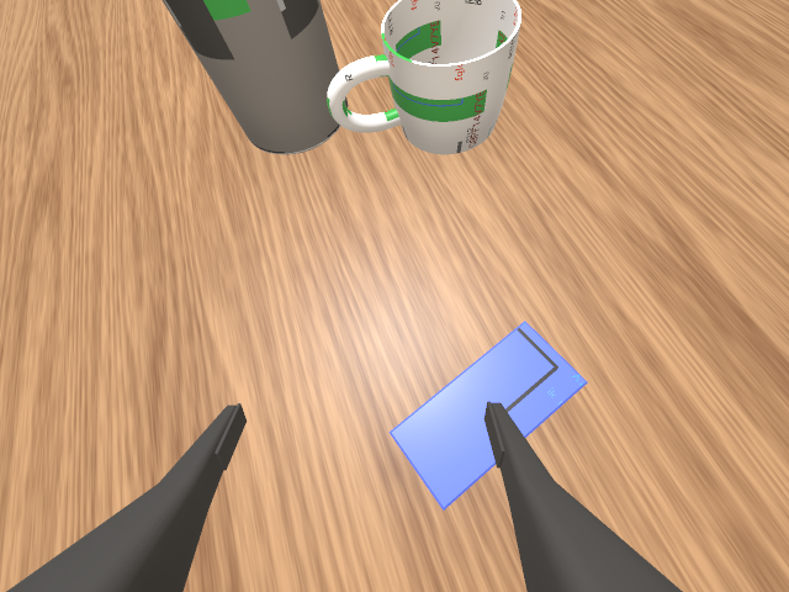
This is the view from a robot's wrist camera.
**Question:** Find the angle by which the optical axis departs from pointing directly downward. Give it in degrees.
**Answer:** 25 degrees

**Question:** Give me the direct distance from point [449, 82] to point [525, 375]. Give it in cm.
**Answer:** 14.1 cm

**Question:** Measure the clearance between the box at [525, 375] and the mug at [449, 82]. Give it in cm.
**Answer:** 11.6 cm

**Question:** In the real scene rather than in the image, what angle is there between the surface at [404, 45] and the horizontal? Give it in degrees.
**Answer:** 88 degrees

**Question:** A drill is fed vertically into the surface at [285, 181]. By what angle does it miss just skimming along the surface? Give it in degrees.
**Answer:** 90 degrees

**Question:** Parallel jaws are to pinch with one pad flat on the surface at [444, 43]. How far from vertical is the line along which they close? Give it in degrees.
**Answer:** 86 degrees

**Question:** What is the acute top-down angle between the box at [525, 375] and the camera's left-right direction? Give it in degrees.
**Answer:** 37 degrees

